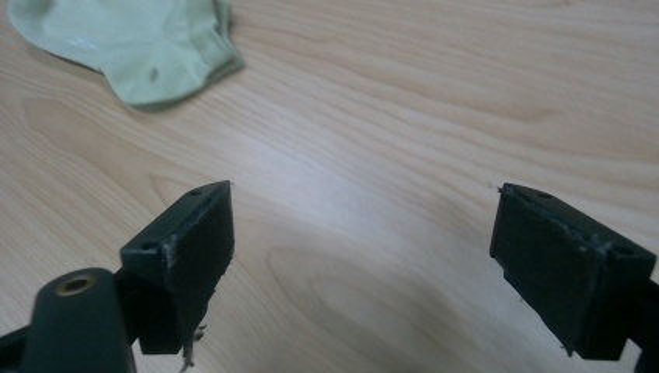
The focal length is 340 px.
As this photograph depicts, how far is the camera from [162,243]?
64 mm

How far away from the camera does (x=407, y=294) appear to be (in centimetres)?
12.5

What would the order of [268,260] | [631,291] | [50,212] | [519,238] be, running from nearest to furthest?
1. [631,291]
2. [519,238]
3. [268,260]
4. [50,212]

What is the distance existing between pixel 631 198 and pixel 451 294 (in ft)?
0.283

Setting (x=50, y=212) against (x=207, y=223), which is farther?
(x=50, y=212)

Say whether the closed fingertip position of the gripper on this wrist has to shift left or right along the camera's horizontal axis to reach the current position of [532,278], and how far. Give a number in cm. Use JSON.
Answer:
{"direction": "right", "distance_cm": 4.0}

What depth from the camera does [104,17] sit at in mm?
263

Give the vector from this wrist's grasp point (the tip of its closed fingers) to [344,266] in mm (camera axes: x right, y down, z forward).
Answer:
(-3, 25, 21)

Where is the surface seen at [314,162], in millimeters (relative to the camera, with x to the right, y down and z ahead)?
(-7, -11, 163)

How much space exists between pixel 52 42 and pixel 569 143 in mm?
342

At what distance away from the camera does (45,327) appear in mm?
51

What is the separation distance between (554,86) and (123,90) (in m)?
0.241

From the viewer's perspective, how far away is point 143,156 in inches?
6.98

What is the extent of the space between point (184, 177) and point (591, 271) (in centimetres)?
16.0

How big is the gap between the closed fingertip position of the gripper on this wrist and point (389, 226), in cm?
3.4

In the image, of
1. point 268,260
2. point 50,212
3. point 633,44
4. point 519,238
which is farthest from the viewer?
point 633,44

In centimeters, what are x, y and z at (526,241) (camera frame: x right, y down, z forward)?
(4.8, 1.3, 8.2)

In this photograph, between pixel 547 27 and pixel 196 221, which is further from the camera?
pixel 547 27

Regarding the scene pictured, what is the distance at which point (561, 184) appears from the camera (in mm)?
143

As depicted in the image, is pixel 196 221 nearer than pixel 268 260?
Yes

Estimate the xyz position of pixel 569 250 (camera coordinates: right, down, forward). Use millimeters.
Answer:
(49, 13, 68)

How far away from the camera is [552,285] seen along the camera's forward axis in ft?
0.242

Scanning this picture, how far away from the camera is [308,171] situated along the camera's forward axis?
160 mm

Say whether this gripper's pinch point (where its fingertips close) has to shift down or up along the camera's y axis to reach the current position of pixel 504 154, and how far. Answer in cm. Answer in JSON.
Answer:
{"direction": "up", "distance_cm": 2.1}

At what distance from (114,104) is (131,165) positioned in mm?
55

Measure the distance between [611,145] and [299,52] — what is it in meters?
0.171

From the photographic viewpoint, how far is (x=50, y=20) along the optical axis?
269 millimetres
